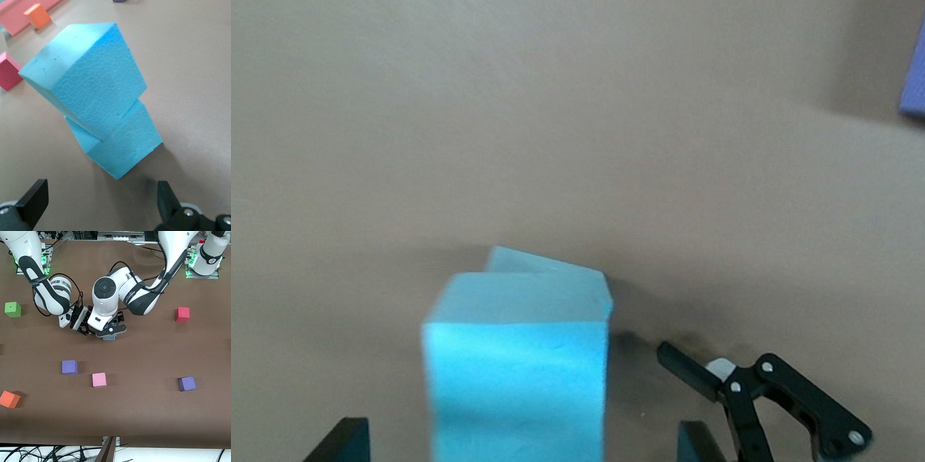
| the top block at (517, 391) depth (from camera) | 173 mm |
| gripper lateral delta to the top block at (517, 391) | left 3 mm |
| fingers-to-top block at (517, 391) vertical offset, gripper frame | up 10 mm |
